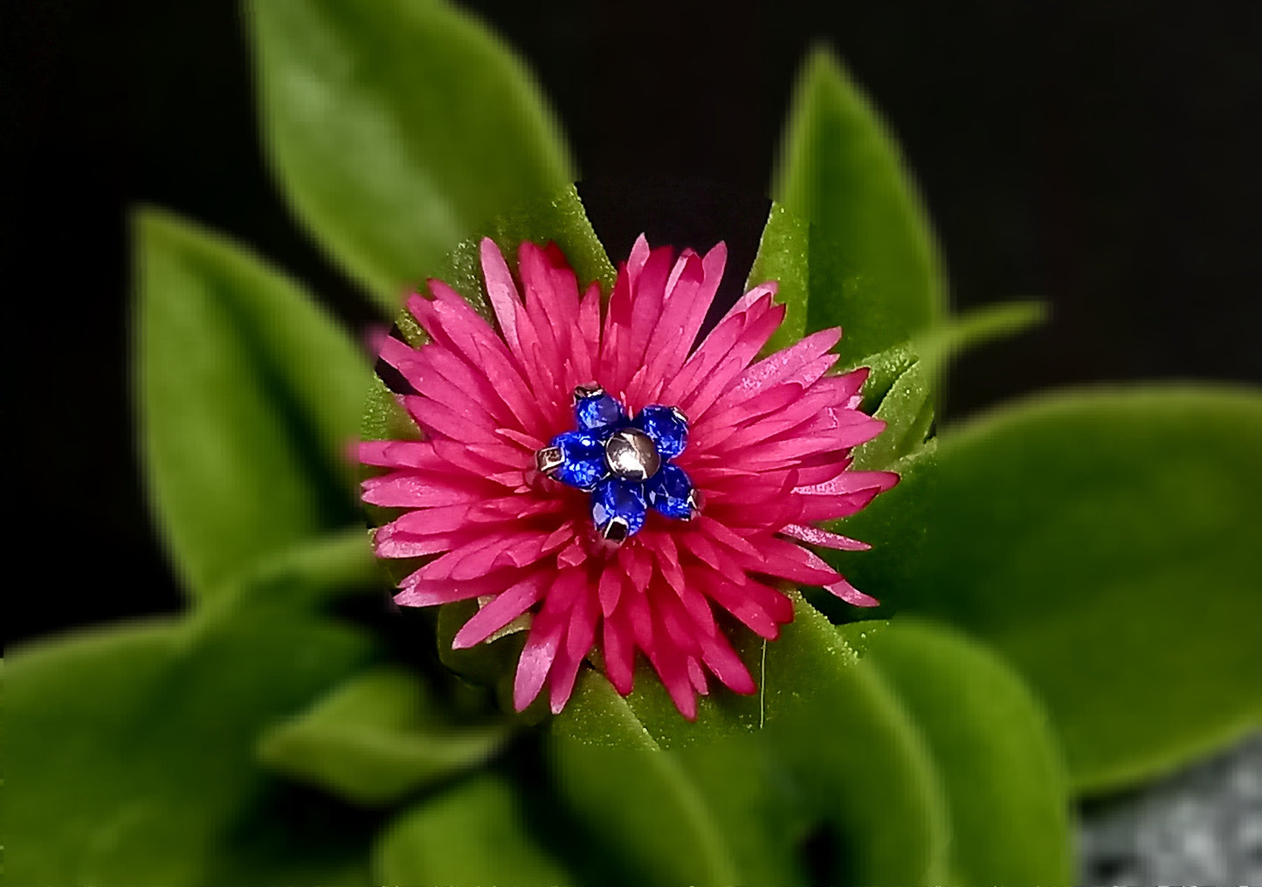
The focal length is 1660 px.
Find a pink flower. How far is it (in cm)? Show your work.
Location: (556, 527)
Edge pixels: (363, 444), (890, 486)
Span in pixels = √((890 - 363)² + (486 - 444)²) = 529 px
True span ≈ 1.6 cm
Distance = focal length · true span / span in pixels = 1660 · 1.6 / 529 = 5.0 cm
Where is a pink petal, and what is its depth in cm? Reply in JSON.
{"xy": [536, 659], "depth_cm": 5.0}
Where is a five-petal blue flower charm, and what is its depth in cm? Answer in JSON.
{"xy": [623, 462], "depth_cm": 4.8}
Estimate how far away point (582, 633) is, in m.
0.05
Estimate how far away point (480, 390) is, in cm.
5.0
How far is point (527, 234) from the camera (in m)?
0.06
